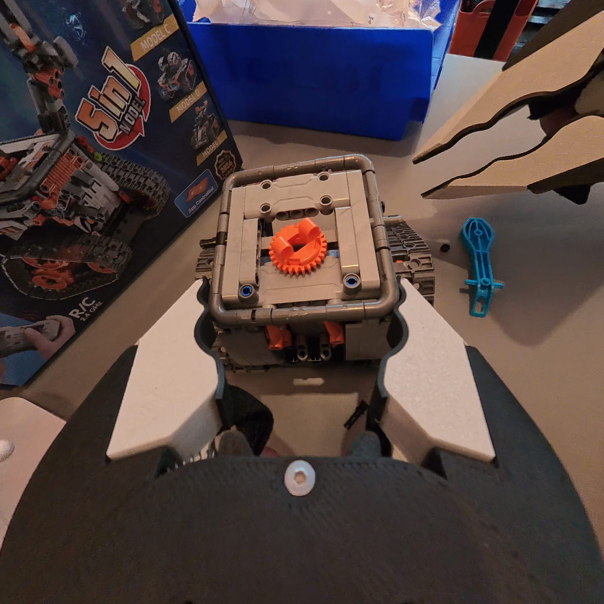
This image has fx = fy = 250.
### Tell me how far into the scene the spot at pixel <526, 558> sits, measured from the camera. I need it in centimetres.
4.2

### the depth at the spot at pixel <378, 419>? I need it in centimetres.
7.4

### How far is the spot at pixel <344, 176> to the spot at pixel <378, 419>? I need it in centimetres.
11.7

### Estimate the distance from the camera to the spot at pixel <283, 290>. I need it in centimetres.
11.8

